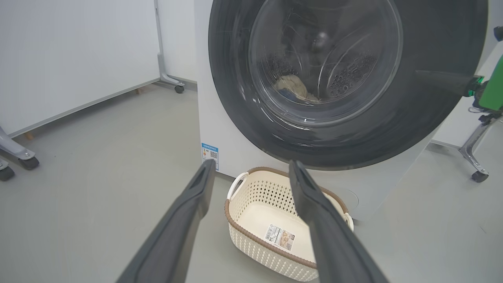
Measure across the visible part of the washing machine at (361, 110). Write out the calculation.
True size ≈ 57.3 cm
Opposite edges: (199, 110), (451, 110)
Size in the image = 451 - 199 = 252 px
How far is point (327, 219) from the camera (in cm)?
6.6
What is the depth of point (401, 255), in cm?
53.7
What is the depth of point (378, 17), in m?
0.34
